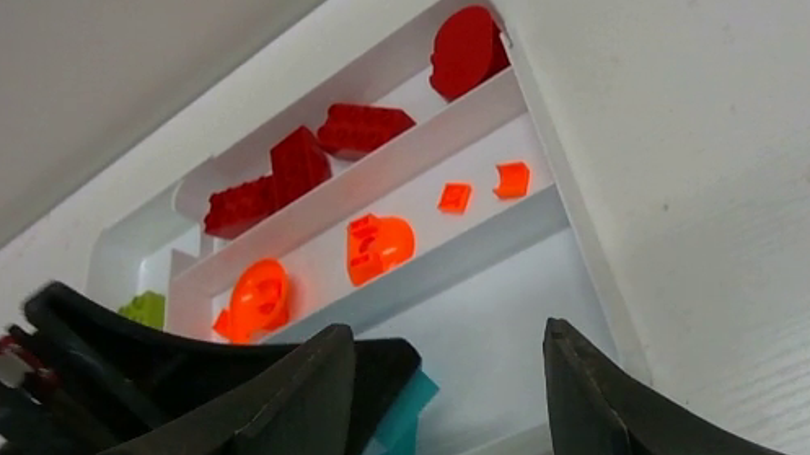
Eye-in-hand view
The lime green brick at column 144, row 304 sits three hundred eighty-three millimetres from the gripper's fingertips.
